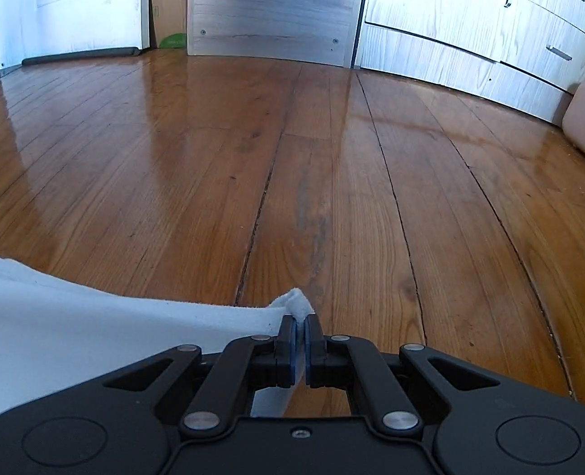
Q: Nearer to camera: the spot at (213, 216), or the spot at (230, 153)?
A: the spot at (213, 216)
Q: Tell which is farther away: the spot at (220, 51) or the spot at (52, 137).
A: The spot at (220, 51).
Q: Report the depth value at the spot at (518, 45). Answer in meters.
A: It's 0.643 metres away.
